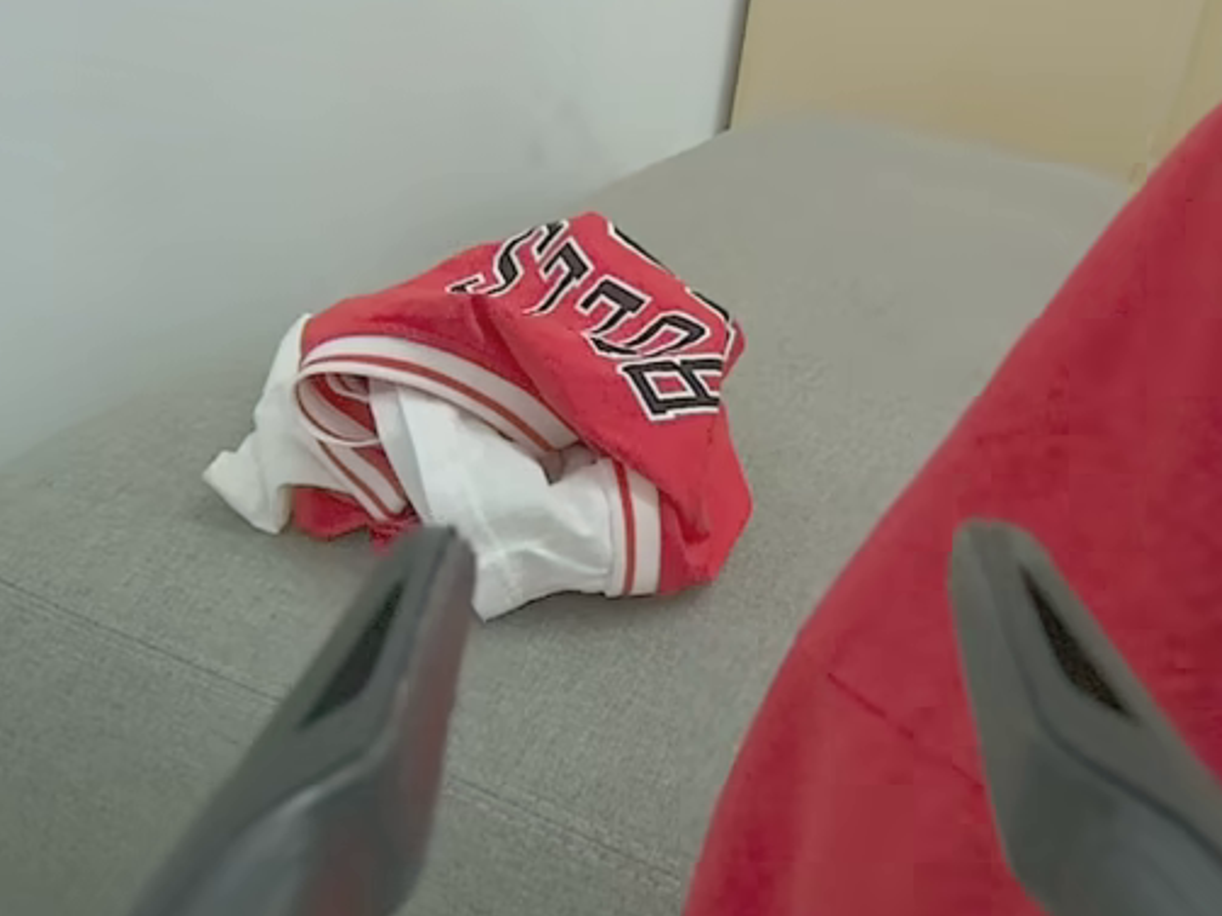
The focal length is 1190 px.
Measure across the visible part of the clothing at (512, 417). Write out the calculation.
True size ≈ 20.1 cm
Opposite edges: (212, 461), (722, 388)
Size in the image = √((722 − 212)² + (461 − 388)²) = 515 px
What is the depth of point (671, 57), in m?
1.498
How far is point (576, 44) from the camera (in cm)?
126.5
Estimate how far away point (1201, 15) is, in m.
1.402
